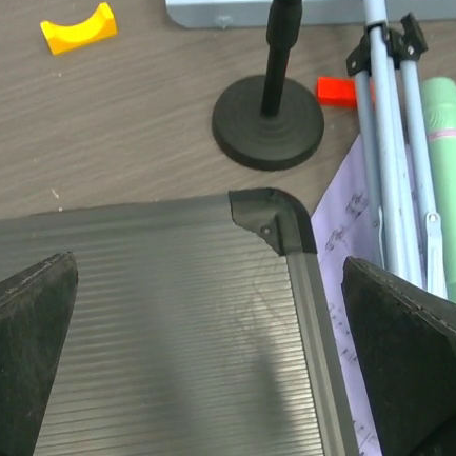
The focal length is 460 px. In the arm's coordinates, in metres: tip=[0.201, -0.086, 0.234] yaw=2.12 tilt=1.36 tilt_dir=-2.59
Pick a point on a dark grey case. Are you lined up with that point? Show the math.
Dark grey case: pixel (198, 369)
Where the gripper would land if lowered straight down: (209, 336)
Error right in the picture ≈ -0.007 m
Error up in the picture ≈ -0.017 m
Picture right, in the arm's axes = (cos(yaw), sin(yaw)) = (cos(2.12), sin(2.12)) = (-0.522, 0.853)
Picture up, in the arm's axes = (-sin(yaw), cos(yaw)) = (-0.853, -0.522)
Move = error right * picture right + error up * picture up = -0.007 * (-0.522, 0.853) + (-0.017) * (-0.853, -0.522) = (0.018, 0.003) m
Target = tip + move = (0.201, -0.086) + (0.018, 0.003) = (0.219, -0.083) m
Distance to move = sqrt(0.018^2 + 0.003^2) = 0.018 m
Lined up (within 0.02 m)? 0.018 < 0.02, so yes
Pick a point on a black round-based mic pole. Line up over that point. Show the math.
Black round-based mic pole: pixel (266, 111)
Where the gripper would land if lowered straight down: (209, 336)
Error right in the picture ≈ 0.052 m
Error up in the picture ≈ 0.224 m
Picture right, in the arm's axes = (cos(yaw), sin(yaw)) = (cos(2.12), sin(2.12)) = (-0.522, 0.853)
Picture up, in the arm's axes = (-sin(yaw), cos(yaw)) = (-0.853, -0.522)
Move = error right * picture right + error up * picture up = 0.052 * (-0.522, 0.853) + 0.224 * (-0.853, -0.522) = (-0.218, -0.073) m
Target = tip + move = (0.201, -0.086) + (-0.218, -0.073) = (-0.017, -0.159) m
Distance to move = sqrt((-0.218)^2 + (-0.073)^2) = 0.230 m
Lined up before moving (within 0.02 m)? 0.230 >= 0.02, so no
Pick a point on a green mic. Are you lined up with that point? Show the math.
Green mic: pixel (440, 95)
Where the gripper would land if lowered straight down: (209, 336)
Error right in the picture ≈ 0.211 m
Error up in the picture ≈ 0.231 m
Picture right, in the arm's axes = (cos(yaw), sin(yaw)) = (cos(2.12), sin(2.12)) = (-0.522, 0.853)
Picture up, in the arm's axes = (-sin(yaw), cos(yaw)) = (-0.853, -0.522)
Move = error right * picture right + error up * picture up = 0.211 * (-0.522, 0.853) + 0.231 * (-0.853, -0.522) = (-0.307, 0.059) m
Target = tip + move = (0.201, -0.086) + (-0.307, 0.059) = (-0.106, -0.027) m
Distance to move = sqrt((-0.307)^2 + 0.059^2) = 0.313 m
Lined up (within 0.02 m)? 0.313 >= 0.02, so no
